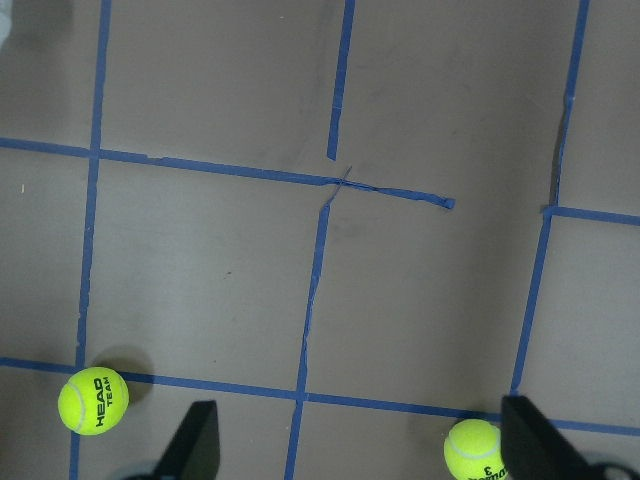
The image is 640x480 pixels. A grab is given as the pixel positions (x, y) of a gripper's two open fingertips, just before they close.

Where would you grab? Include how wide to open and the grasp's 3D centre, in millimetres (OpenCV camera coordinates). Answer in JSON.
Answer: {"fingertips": [[65, 369], [128, 426]], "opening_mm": 87, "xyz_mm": [-231, 162, 478]}

